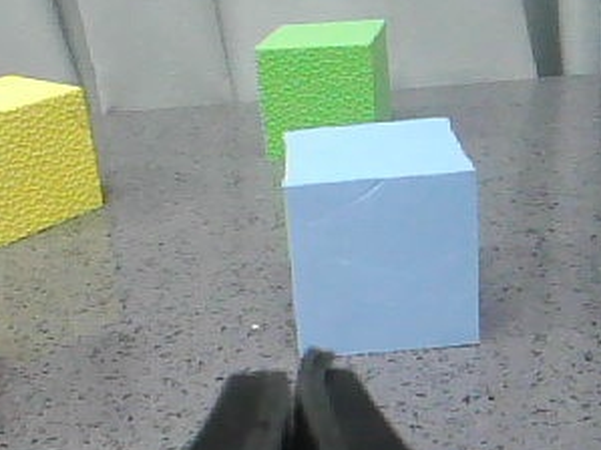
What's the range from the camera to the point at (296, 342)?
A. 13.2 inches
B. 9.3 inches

A

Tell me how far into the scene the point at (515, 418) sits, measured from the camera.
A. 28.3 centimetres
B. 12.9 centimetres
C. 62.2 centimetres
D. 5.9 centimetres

A

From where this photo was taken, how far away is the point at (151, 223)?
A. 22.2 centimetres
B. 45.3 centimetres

B

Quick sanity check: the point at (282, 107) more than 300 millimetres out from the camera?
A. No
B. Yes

B

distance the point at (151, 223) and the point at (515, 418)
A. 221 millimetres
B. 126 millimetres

A

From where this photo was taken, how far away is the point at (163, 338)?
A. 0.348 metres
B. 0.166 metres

A

